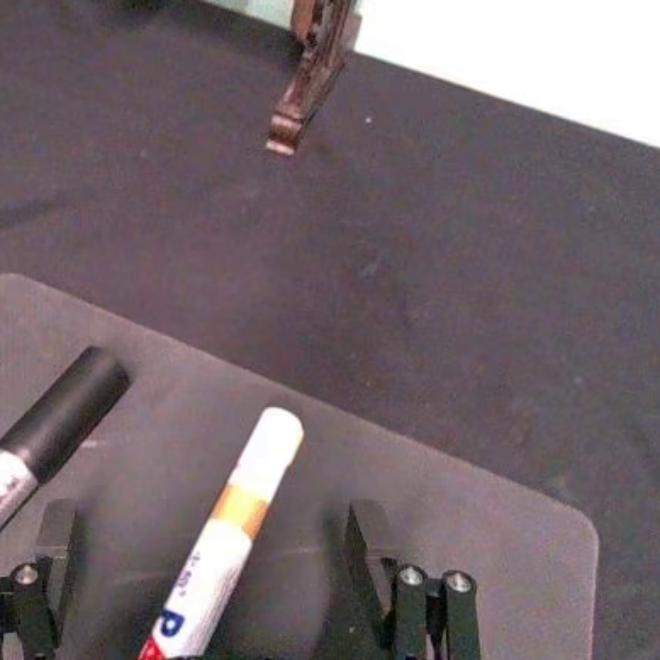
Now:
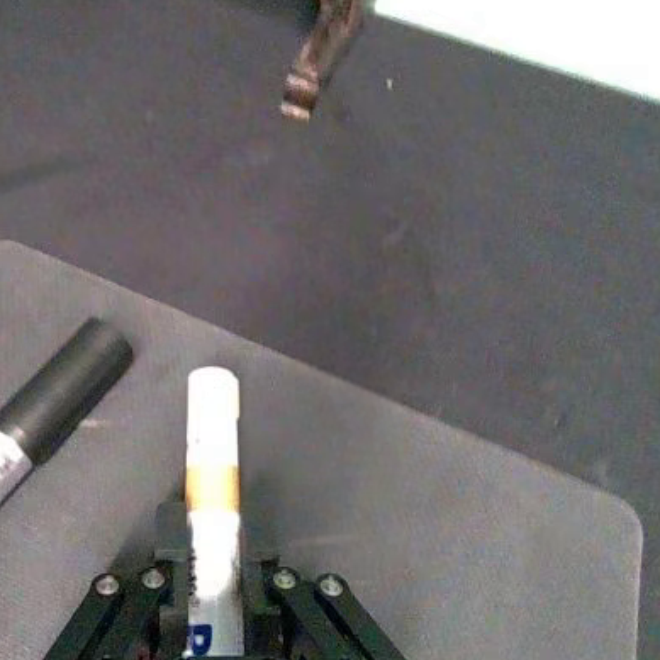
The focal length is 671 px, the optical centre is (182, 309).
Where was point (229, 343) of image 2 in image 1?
[220, 369]
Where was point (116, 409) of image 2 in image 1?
[114, 430]
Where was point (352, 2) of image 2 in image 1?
[332, 46]
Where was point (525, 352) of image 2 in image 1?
[492, 374]
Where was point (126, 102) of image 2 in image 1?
[121, 140]
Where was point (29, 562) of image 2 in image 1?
hidden
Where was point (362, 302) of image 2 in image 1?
[342, 329]
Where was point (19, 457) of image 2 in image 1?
[25, 475]
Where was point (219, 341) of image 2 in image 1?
[210, 367]
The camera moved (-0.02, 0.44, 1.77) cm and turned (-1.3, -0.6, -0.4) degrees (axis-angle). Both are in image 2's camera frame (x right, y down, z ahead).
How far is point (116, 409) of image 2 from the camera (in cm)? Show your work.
Match in image 1: (114, 430)
Lens distortion: small
With the camera's turn undone = (114, 430) rotated by (1.3, 0.6, 0.4) degrees = (121, 414)
Shift in x = 121 - 116 = 5 px, too small to triangulate
Estimated depth ≈ 20.5 cm
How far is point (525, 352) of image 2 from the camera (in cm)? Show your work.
Match in image 1: (492, 374)
Lens distortion: small
With the camera's turn undone = (492, 374) rotated by (1.3, 0.6, 0.4) degrees = (500, 361)
Shift in x = 500 - 525 = -25 px
Pixels from centre = 500 - 182 = 318 px
Depth = (focal length × move right - pixels from centre × move ahead) / shift = (671 × (-0.02) - 318 × 1.77) / (-25) = (-13.42 - 562.86) / (-25) = -576.28 / (-25) = 23.1 cm
